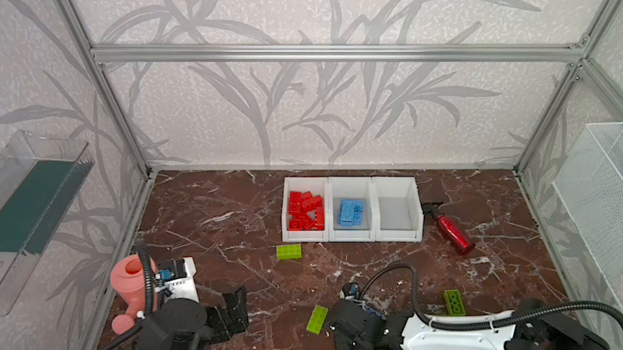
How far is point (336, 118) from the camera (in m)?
1.135
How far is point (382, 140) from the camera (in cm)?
120.3
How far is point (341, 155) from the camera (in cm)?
124.2
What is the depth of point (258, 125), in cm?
115.5
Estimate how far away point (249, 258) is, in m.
1.029
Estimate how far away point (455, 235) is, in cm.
103.8
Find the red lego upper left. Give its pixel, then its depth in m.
(308, 215), 1.093 m
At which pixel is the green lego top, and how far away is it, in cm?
(283, 252), 101.8 cm
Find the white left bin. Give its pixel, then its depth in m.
(313, 185), 1.106 m
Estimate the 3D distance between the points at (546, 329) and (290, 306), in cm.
56.8
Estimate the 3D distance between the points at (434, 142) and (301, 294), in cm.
62.3
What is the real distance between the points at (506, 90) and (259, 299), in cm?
85.4
